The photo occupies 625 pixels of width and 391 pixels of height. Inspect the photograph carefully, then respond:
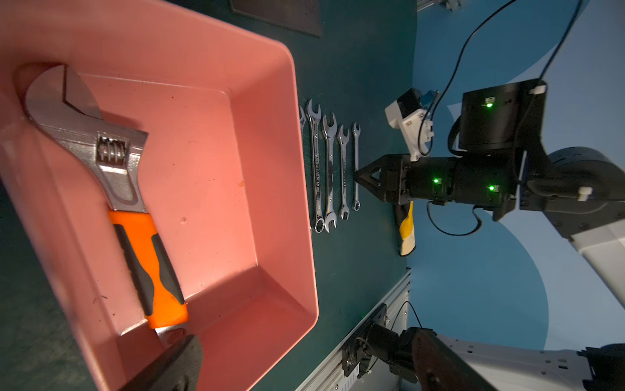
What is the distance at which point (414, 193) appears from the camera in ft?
1.054

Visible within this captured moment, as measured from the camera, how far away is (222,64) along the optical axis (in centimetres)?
16.3

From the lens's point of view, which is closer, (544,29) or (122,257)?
(122,257)

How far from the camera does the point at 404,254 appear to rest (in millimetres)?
635

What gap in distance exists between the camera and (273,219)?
224mm

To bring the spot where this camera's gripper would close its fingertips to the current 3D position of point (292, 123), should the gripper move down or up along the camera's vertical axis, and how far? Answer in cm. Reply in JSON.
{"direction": "up", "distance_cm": 11.2}

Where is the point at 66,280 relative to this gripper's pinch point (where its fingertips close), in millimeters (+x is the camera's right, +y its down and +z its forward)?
(-108, -18, 1)

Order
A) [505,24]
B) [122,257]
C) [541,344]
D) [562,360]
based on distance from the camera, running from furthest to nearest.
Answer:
1. [541,344]
2. [505,24]
3. [562,360]
4. [122,257]

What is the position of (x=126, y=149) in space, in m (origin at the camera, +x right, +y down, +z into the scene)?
(-0.127, -0.035, 0.151)

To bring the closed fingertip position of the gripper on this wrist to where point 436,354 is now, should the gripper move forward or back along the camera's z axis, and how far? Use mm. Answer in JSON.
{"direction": "back", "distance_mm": 22}

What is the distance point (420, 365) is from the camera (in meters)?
0.083

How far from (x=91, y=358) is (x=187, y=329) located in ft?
0.364

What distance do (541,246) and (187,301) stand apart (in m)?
0.712

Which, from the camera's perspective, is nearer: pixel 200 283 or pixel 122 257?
pixel 122 257

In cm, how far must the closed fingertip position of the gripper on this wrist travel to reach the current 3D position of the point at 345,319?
39.0

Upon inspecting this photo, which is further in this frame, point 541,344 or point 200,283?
point 541,344

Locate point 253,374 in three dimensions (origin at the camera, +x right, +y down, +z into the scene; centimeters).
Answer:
(-4.7, 13.3, 18.1)

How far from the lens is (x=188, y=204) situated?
0.196 m

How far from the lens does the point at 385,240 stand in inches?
21.42

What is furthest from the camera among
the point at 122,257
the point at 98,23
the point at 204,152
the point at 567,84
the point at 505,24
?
the point at 505,24

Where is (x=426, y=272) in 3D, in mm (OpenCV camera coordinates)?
(367, 205, 684)

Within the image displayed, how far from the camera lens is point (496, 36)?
477mm

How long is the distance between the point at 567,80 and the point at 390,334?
1.970ft

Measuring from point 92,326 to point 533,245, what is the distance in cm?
75.1

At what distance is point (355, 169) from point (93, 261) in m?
0.354

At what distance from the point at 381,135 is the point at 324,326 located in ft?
1.209

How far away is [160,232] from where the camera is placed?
181 millimetres
